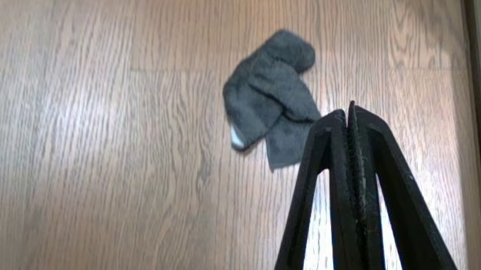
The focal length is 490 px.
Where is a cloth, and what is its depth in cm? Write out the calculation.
Pixel: (270, 106)
Endpoints: (266, 41), (276, 168)
Size in pixels = sqrt((276 - 266)^2 + (168 - 41)^2) = 127 px
Actual size: about 18.8 cm
Depth = focal length * actual size / size in pixels = 490 * 18.8 / 127 = 72.5 cm
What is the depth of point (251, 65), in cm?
69.0
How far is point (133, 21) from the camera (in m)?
0.750
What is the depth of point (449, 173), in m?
0.696
